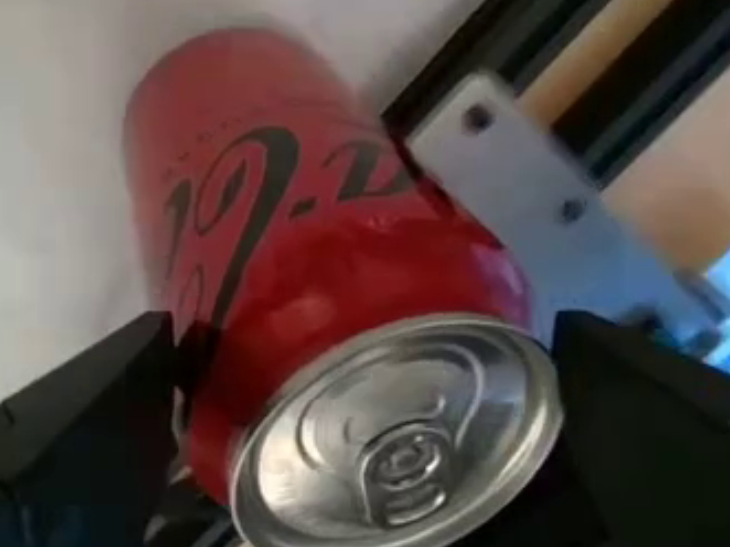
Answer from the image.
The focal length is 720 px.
**Question:** Switching this landscape shot to portrait by rotating it 90 degrees to the right, is the black frame rail at (532, 18) above or below the red can at (303, 279)?
[1] below
[2] above
**Answer:** 1

**Question:** Which wording, closer to or farther from, turns 'the black frame rail at (532, 18) is ___ the lens than the red can at (303, 279)' into a correct statement?
[1] closer to
[2] farther from
**Answer:** 2

**Question:** Is nudging the black frame rail at (532, 18) to the right in the camera frame the way to close the gap between it and the gripper?
[1] no
[2] yes
**Answer:** 1

